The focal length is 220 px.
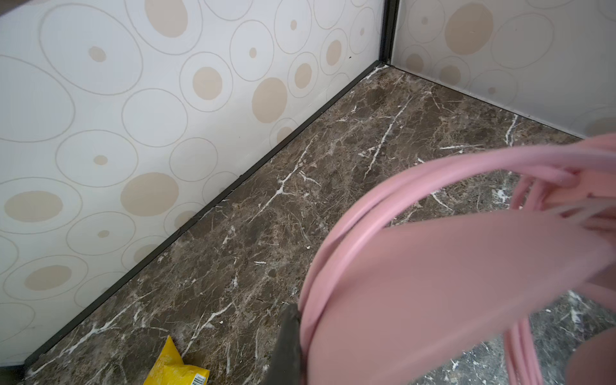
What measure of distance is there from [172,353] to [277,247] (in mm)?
241

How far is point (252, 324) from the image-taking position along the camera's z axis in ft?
1.284

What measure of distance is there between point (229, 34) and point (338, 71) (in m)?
0.341

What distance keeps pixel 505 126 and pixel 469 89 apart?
0.176 meters

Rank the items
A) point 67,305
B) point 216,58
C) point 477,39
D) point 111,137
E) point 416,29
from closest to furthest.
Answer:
1. point 111,137
2. point 216,58
3. point 67,305
4. point 477,39
5. point 416,29

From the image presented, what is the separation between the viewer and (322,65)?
1.914ft

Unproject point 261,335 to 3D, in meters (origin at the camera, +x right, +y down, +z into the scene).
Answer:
(-0.077, 0.236, 0.380)

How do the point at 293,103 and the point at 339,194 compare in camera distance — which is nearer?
the point at 339,194

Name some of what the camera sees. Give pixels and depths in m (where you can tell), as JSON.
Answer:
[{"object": "headband", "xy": [433, 283]}, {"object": "yellow packet", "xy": [176, 366], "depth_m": 0.338}]

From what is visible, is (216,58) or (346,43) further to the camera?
(346,43)

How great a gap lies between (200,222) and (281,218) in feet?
0.669

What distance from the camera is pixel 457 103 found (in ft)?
1.769

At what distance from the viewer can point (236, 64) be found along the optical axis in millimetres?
435

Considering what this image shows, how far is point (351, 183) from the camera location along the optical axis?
490 mm

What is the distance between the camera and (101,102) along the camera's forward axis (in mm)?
331

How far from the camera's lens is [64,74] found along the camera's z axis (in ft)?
0.951

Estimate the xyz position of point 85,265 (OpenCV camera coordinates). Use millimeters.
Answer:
(-456, 141, 445)

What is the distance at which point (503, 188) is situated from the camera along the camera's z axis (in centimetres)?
41.7
